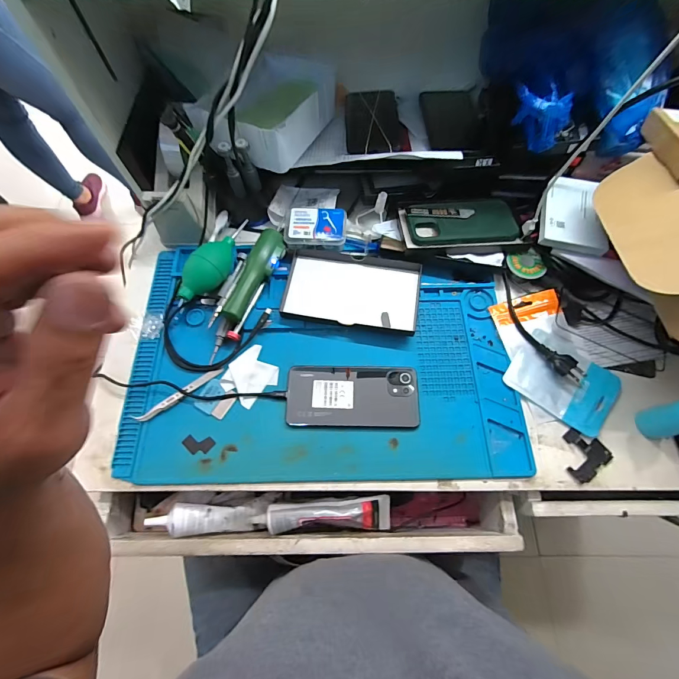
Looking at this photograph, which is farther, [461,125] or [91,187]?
[91,187]

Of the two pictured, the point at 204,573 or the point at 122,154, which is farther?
the point at 204,573

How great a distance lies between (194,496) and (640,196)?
62.7 centimetres

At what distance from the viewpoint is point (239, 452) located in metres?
0.398

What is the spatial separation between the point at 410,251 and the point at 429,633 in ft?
1.295

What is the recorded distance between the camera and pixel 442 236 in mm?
476

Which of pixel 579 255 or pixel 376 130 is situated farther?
pixel 376 130

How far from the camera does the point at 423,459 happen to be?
0.395 metres

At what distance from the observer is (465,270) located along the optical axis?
0.489 meters

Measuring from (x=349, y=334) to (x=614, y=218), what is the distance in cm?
32.0

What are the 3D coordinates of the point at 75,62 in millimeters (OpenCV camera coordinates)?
(-288, -302, 375)

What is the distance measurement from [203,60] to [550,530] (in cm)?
132.0

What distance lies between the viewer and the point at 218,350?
1.440 ft

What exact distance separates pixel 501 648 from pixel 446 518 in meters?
0.236

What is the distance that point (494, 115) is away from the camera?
21.49 inches

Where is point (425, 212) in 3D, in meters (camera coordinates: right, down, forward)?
(0.123, -0.182, 0.491)

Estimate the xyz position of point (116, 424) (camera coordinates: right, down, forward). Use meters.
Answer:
(-0.265, 0.102, 0.409)

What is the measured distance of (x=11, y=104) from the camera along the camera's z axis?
108.9 cm

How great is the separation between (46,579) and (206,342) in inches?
10.59

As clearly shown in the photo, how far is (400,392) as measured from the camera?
416mm

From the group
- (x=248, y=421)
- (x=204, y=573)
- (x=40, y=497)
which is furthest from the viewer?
(x=204, y=573)

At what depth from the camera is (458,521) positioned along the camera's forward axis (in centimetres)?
45.9

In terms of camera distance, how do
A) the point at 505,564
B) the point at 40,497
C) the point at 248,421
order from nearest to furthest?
the point at 40,497 < the point at 248,421 < the point at 505,564
